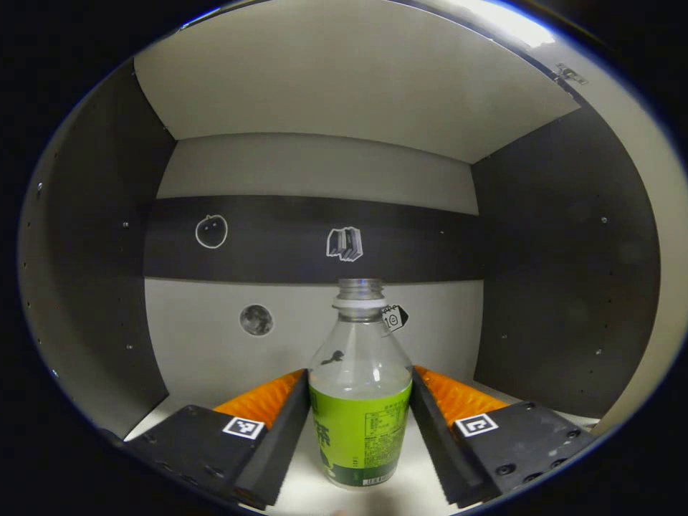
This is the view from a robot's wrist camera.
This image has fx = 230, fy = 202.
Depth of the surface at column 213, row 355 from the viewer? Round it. 9 in, roughly.
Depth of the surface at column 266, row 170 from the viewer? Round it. 10 in, roughly.
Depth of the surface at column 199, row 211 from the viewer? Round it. 9 in, roughly.
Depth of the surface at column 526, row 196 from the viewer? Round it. 9 in, roughly.
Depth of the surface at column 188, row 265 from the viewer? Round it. 9 in, roughly.
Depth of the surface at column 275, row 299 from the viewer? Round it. 10 in, roughly.
